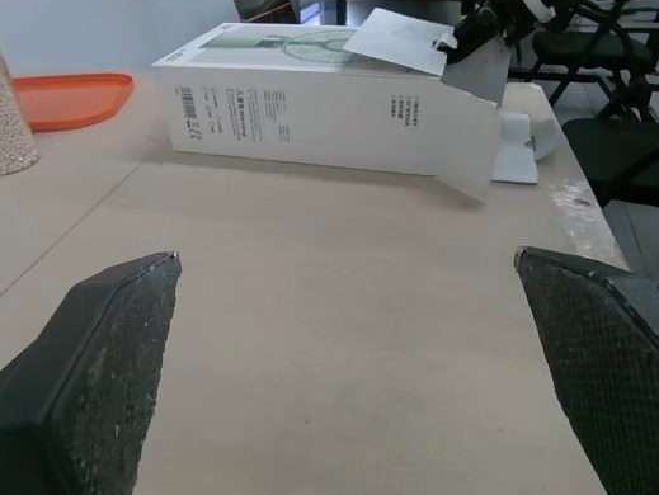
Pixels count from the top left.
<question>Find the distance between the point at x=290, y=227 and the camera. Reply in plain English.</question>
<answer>From where the picture was taken, the point at x=290, y=227 is about 359 mm away.</answer>
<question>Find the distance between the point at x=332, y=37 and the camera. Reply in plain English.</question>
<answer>From where the picture was taken, the point at x=332, y=37 is about 473 mm away.</answer>
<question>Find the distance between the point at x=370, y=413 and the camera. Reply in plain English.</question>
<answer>From where the picture was taken, the point at x=370, y=413 is about 231 mm away.</answer>
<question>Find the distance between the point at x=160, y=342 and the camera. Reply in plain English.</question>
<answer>From where the picture was taken, the point at x=160, y=342 is about 89 mm away.</answer>
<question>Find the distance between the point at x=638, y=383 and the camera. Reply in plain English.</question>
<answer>From where the picture was taken, the point at x=638, y=383 is about 67 mm away.</answer>
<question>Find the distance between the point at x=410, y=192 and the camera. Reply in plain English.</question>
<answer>From where the picture was taken, the point at x=410, y=192 is about 397 mm away.</answer>
